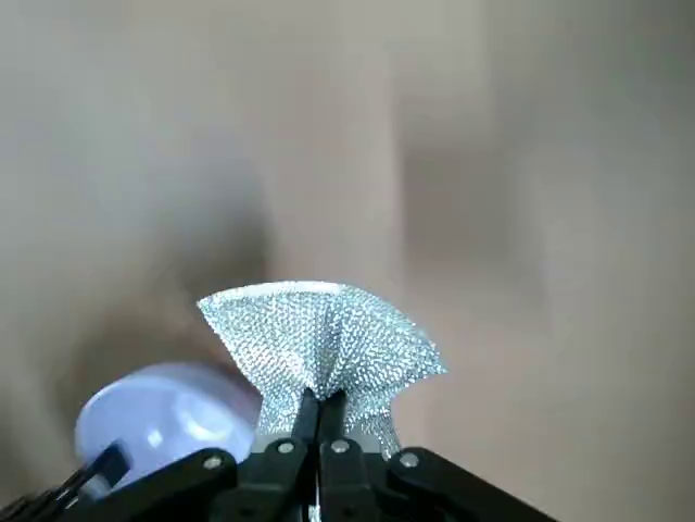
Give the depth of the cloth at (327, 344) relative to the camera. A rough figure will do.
The depth of the cloth at (327, 344) is 14 centimetres.

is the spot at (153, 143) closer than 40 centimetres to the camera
Yes.

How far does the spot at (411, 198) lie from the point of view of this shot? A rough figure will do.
The scene depth at the spot at (411, 198) is 25 centimetres.

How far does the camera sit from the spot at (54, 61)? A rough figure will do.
In camera coordinates, the spot at (54, 61) has a depth of 25 centimetres.

